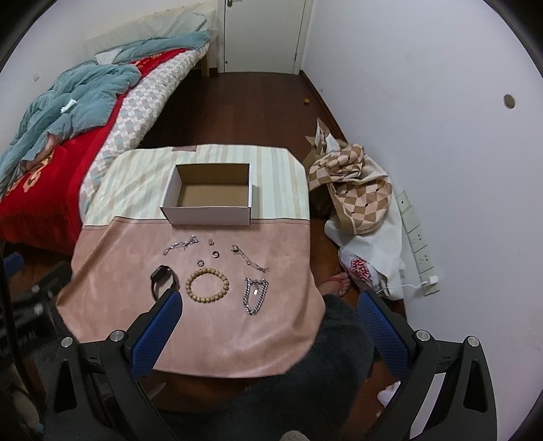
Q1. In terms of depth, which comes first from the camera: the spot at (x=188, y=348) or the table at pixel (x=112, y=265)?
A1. spot at (x=188, y=348)

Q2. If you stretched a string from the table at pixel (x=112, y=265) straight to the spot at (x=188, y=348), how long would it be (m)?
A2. 0.248

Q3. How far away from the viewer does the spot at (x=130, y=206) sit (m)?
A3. 0.419

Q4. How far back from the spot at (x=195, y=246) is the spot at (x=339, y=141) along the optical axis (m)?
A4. 0.638

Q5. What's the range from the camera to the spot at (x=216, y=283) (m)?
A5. 0.378

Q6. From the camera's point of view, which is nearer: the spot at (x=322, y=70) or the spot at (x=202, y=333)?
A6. spot at (x=202, y=333)

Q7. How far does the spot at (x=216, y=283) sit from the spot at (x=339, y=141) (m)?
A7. 1.022

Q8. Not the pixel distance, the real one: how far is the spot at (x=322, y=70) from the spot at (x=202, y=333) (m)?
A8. 1.973

